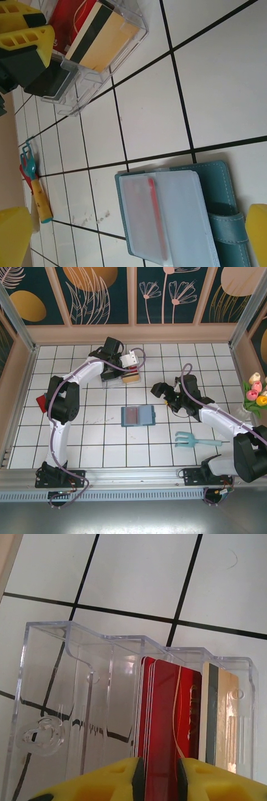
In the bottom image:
Follow the gripper's pointing line: does it get within 1 inch of the red card at (167, 710)? Return a boolean.
=> True
How far left or right of the fingertips is the gold card at (228, 717)?
=> Right 1.6 inches
Range to the red card at (167, 710)?
=> Around 4.4 inches
